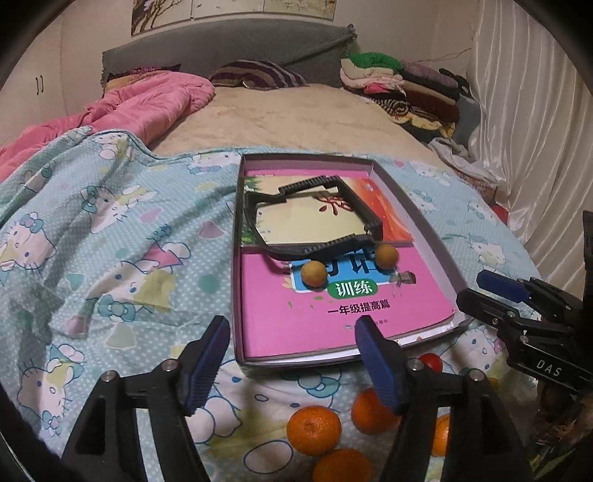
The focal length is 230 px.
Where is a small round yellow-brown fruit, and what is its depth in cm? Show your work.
Position in the image: (314, 273)
Edge pixels: (313, 260), (313, 287)
Apparent span = 287 - 260 = 27 px
Real span ≈ 2.4 cm
Distance from the camera = focal length * real span / apparent span = 230 * 2.4 / 27 = 20.4 cm
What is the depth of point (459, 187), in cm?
41.3
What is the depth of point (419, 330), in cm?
18.7
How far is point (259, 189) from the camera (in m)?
0.289
